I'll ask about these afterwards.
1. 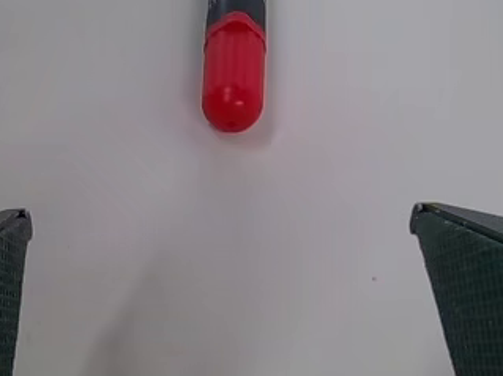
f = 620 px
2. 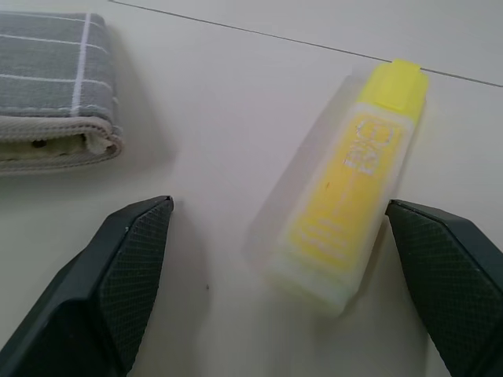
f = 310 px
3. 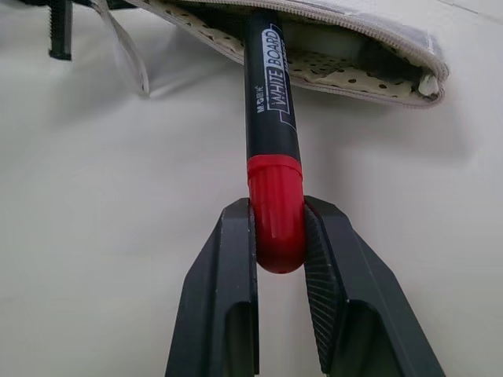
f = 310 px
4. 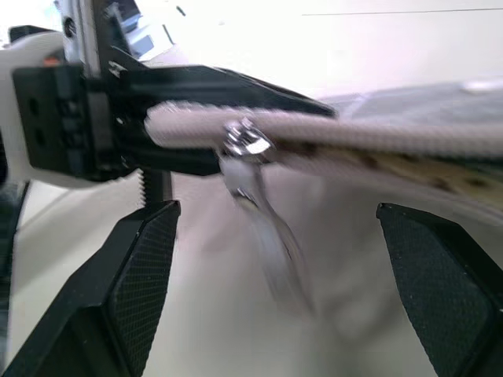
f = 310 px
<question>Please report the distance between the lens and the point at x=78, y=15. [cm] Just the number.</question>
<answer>9.9</answer>
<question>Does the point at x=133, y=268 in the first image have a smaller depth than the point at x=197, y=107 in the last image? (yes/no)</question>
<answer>no</answer>
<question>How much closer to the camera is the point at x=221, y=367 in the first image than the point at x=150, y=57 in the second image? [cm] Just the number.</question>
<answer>3.6</answer>
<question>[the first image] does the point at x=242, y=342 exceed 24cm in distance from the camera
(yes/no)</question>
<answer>no</answer>
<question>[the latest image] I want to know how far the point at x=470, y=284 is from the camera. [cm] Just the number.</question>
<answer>6.1</answer>
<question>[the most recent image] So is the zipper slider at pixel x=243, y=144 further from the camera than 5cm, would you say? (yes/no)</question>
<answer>yes</answer>
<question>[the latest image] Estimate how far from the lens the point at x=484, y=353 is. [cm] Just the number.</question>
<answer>6.0</answer>
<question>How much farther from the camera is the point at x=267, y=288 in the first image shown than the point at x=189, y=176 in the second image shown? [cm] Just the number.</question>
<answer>3.1</answer>
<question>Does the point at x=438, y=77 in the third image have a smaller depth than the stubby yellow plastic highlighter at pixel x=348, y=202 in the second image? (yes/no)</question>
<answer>no</answer>
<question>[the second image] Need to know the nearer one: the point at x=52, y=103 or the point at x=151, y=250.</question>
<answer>point at x=151, y=250</answer>
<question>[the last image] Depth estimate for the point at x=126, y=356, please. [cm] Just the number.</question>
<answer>6.1</answer>
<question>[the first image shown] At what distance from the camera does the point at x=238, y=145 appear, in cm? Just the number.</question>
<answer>17.1</answer>
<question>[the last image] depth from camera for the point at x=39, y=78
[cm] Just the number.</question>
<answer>10.2</answer>
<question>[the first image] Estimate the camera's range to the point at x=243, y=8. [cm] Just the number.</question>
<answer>18.2</answer>
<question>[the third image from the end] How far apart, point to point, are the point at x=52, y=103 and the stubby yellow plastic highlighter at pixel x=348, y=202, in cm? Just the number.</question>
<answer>9.9</answer>
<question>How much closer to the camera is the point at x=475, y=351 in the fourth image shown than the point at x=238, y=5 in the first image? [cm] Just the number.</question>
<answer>12.2</answer>
